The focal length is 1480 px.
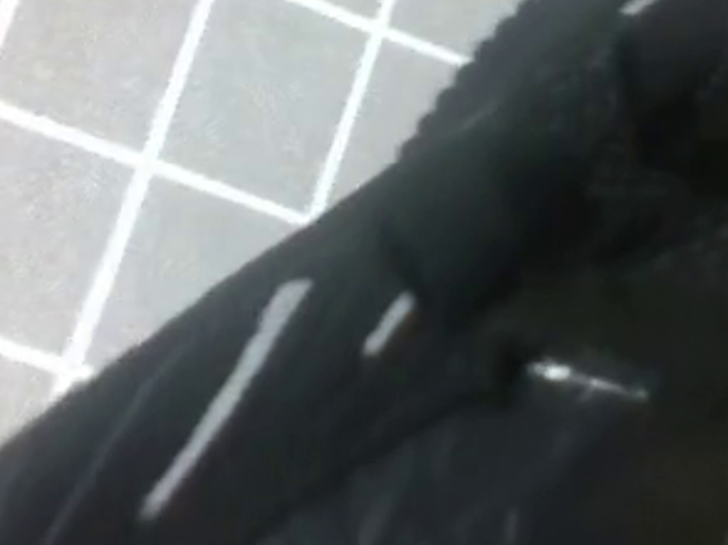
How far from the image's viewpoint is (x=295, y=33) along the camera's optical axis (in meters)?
0.345

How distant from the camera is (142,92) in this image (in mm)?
337

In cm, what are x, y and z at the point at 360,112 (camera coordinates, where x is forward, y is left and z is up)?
(34.6, 0.1, 3.7)

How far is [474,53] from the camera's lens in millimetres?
353

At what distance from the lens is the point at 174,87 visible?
13.32 inches

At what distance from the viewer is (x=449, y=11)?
0.353 m

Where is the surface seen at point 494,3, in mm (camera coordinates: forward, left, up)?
(355, -31, 64)

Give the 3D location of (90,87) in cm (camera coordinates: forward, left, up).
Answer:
(33.5, 6.1, 4.1)

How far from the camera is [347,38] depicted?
347 mm

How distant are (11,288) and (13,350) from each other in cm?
1.3

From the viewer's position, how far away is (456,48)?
352 mm

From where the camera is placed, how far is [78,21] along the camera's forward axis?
336mm

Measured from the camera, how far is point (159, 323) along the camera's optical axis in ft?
1.090
